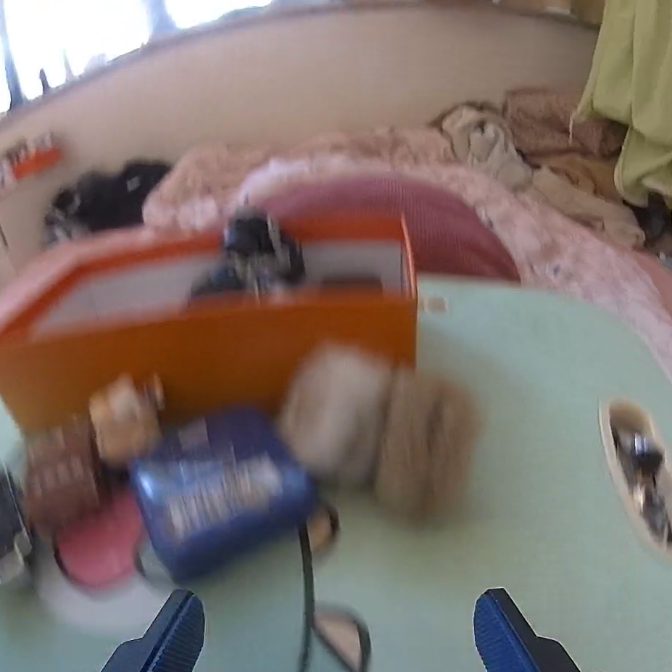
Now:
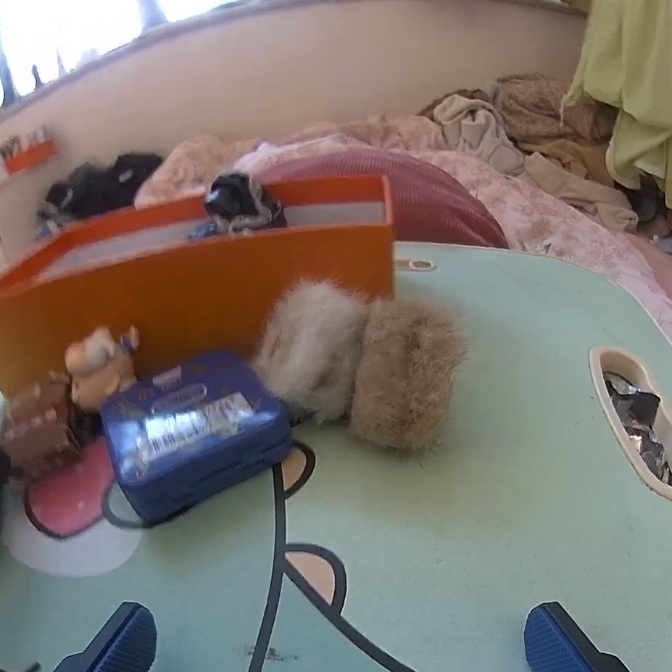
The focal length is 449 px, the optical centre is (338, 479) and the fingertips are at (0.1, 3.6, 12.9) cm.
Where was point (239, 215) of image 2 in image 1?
[257, 252]
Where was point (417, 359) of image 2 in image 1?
[438, 442]
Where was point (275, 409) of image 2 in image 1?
[303, 478]
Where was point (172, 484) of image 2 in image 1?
[203, 544]
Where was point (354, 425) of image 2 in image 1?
[379, 494]
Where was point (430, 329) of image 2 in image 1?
[452, 405]
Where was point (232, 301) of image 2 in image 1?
[255, 356]
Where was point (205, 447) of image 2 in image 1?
[235, 511]
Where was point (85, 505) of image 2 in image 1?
[117, 560]
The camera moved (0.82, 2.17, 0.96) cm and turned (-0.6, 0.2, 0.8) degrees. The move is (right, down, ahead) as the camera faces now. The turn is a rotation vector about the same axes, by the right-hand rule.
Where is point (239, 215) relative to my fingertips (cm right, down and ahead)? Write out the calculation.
Match in image 1: (257, 252)
Lens distortion: too large to triangulate
Estimated depth ≈ 22.6 cm
Right of the camera ≈ -5.8 cm
Down from the camera ≈ -15.5 cm
Offset = (right, down, depth) - fingertips = (-5.8, -15.5, 22.6) - (0.1, 3.6, 12.9) = (-5.9, -19.1, 9.7) cm
Between the fingers? no
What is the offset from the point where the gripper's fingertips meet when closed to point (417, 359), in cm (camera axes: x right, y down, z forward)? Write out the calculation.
Match in image 1: (438, 442)
Lens distortion: small
With the camera's turn undone = (438, 442) rotated by (0.6, -0.2, -0.8) degrees = (436, 436)
Shift in y = 436 - 359 = 77 px
Pixels from centre = 436 - 479 = -43 px
Depth = (focal length × move down - pixels from centre × move ahead) / shift = (449 × 2.17 - (-43) × 0.96) / 77 = (974.33 - (-41.28)) / 77 = 1015.61 / 77 = 13.2 cm
Right of the camera ≈ 2.4 cm
Down from the camera ≈ -3.7 cm
Offset = (right, down, depth) - fingertips = (2.4, -3.7, 13.2) - (0.1, 3.6, 12.9) = (2.3, -7.3, 0.3) cm
Between the fingers? no
